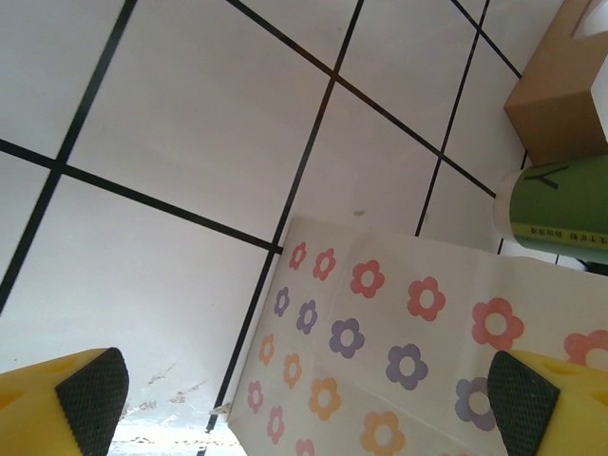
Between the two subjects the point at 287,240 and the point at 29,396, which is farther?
the point at 287,240

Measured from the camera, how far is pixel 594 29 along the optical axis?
28.4cm

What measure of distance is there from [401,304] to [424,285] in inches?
0.41

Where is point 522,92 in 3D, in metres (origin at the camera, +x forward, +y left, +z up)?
(0.291, -0.172, 0.108)

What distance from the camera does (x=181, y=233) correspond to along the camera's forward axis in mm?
168

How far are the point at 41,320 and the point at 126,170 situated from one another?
0.066m

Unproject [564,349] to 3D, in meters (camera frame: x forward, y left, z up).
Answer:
(0.085, -0.060, -0.027)

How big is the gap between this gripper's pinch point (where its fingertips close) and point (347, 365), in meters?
0.046

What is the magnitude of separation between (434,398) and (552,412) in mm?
39

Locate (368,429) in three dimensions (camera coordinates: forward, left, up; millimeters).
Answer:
(120, -21, -64)

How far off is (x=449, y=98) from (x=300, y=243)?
0.160m

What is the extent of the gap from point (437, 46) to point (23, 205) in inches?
9.80

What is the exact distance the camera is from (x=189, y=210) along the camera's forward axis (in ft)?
0.556

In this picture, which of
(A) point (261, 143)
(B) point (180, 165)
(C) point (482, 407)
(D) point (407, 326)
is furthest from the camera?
(A) point (261, 143)

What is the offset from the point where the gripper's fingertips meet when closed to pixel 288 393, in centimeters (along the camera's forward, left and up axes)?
(6.2, 0.7, -3.4)

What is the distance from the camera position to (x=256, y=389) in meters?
0.176

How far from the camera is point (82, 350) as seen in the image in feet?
0.494

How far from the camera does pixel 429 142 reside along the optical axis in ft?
0.824

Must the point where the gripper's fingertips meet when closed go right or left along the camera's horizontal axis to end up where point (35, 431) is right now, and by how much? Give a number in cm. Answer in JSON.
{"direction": "left", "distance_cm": 4.8}

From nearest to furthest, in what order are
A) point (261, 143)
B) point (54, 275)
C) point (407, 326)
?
point (407, 326) < point (54, 275) < point (261, 143)

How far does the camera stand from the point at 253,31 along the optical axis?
179 mm

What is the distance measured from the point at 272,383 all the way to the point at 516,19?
0.322 metres

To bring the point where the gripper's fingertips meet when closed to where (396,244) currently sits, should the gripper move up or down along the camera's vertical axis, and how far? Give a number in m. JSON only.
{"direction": "up", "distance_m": 0.029}

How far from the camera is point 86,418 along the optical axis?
8.0 cm

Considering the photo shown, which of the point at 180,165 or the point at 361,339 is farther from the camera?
the point at 180,165

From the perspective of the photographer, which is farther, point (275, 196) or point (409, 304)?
point (275, 196)

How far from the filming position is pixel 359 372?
0.425 feet
